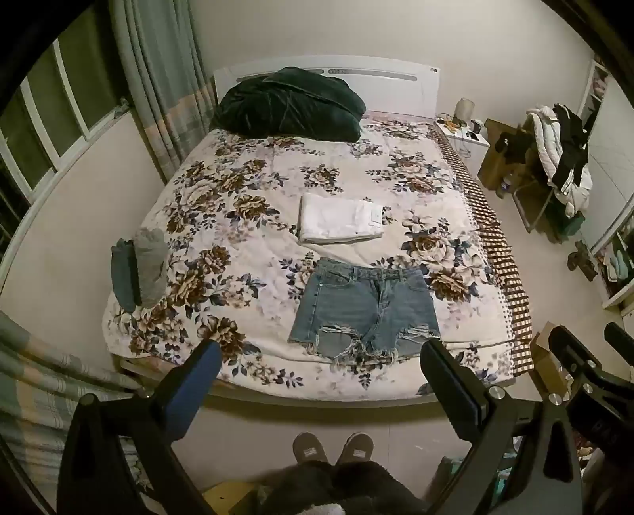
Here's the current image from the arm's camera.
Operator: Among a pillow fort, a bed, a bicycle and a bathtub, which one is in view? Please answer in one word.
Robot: Bed
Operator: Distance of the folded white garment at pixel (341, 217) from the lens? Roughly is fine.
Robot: 91 cm
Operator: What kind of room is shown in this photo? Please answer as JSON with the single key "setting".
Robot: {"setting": "bedroom"}
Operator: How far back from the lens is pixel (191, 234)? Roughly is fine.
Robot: 93 cm
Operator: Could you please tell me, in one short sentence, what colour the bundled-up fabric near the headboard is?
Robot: The bundled fabric near the headboard is dark green.
